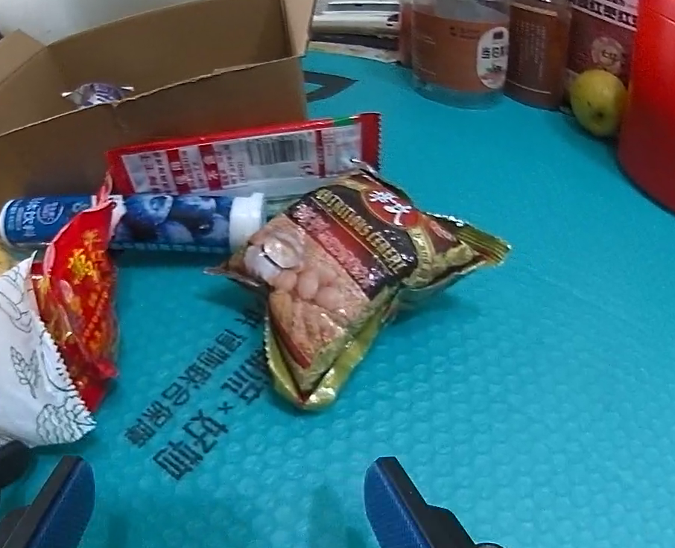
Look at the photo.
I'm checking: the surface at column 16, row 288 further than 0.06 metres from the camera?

yes

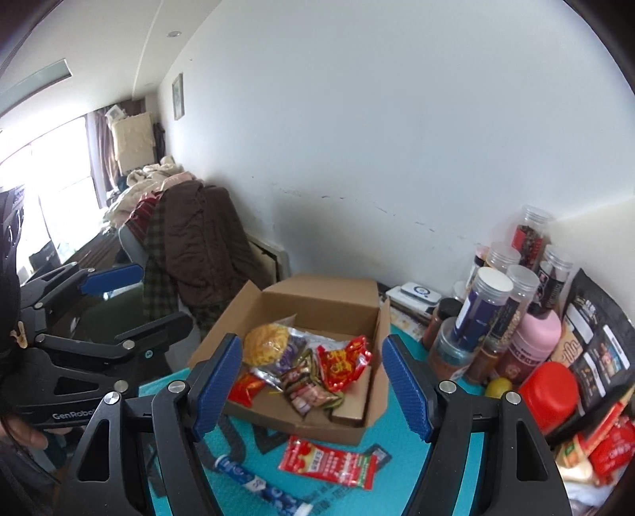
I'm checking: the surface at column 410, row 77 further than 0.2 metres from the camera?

yes

